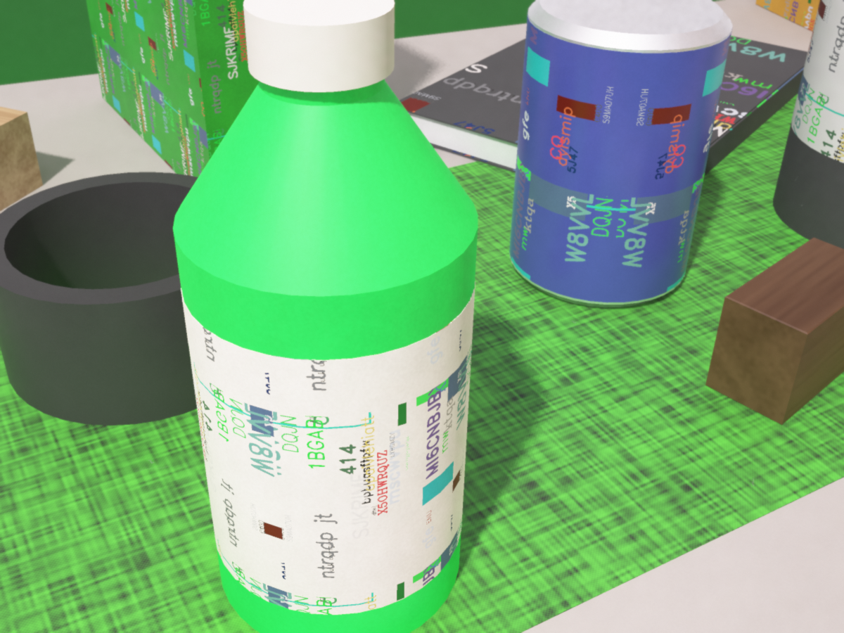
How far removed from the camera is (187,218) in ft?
0.701

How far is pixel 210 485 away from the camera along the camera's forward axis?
0.824 ft

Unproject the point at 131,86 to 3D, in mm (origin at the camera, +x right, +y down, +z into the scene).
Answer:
(-150, -118, 514)

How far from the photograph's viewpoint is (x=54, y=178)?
48.5 centimetres

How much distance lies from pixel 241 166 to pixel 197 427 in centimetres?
15.0

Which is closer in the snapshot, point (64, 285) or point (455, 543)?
point (455, 543)

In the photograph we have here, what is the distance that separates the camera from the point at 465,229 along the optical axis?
8.50 inches

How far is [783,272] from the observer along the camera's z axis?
1.142ft

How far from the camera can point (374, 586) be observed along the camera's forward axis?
0.809 feet

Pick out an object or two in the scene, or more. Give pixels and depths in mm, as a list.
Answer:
- can [614, 144]: 355 mm
- bottle [330, 333]: 202 mm

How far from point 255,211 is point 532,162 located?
0.199 metres

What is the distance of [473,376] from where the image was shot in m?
0.358

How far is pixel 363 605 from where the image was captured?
249 millimetres

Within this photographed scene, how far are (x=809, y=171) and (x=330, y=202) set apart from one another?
0.307 m

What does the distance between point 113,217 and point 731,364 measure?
23.4 cm

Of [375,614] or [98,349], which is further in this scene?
[98,349]

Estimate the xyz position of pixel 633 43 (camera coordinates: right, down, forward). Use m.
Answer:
(0.071, -0.092, 0.336)
